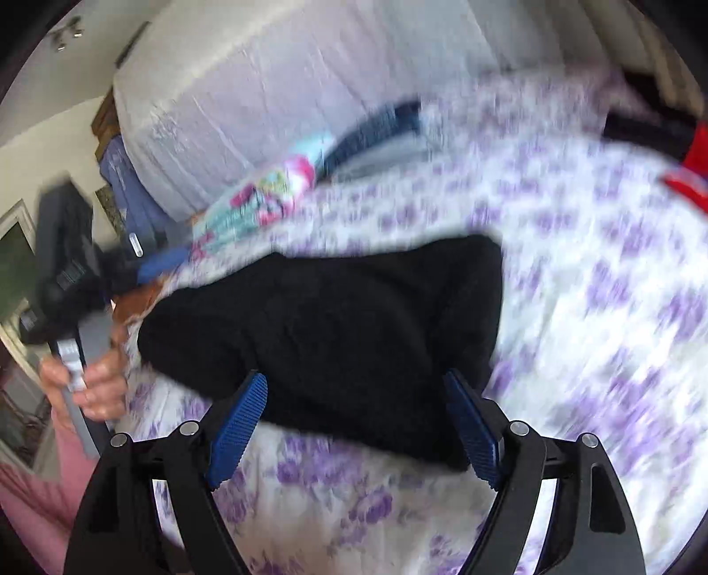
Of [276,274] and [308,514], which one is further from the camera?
[276,274]

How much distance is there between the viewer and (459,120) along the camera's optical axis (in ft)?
1.77

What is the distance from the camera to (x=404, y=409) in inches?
5.37

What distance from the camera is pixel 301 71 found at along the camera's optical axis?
0.63 meters

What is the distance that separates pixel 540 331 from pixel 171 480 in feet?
0.60

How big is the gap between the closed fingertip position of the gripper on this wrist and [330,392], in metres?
0.05

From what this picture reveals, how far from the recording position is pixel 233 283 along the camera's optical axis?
366 millimetres

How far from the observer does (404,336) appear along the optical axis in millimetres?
172

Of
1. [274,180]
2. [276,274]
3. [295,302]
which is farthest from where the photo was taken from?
[274,180]

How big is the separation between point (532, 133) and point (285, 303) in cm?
58.6

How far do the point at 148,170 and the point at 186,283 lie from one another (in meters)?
0.80

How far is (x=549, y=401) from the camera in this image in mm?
102

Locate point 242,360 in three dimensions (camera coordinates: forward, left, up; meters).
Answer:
(0.232, 0.103, -0.054)

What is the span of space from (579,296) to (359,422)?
162 millimetres

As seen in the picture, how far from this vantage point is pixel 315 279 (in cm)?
28.1

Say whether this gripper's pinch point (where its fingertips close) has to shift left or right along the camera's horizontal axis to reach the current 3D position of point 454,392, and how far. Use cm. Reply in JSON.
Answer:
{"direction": "right", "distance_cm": 3.8}

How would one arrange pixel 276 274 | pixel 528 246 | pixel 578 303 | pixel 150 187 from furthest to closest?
pixel 150 187, pixel 276 274, pixel 528 246, pixel 578 303

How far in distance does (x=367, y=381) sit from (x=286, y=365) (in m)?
0.07

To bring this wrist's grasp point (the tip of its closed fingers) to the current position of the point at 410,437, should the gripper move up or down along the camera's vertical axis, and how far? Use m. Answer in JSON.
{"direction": "down", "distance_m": 0.032}

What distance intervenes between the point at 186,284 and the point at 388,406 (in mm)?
622

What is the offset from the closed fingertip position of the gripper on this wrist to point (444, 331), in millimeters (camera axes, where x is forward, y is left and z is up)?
(27, -53, 19)

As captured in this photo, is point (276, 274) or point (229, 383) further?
point (276, 274)

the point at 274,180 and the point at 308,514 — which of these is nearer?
the point at 308,514

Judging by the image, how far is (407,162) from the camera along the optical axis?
0.53 metres

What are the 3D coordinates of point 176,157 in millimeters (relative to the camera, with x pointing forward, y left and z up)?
(835, 739, 600)

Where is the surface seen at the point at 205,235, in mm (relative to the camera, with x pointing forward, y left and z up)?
(665, 415, 185)

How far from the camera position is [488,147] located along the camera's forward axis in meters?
0.42
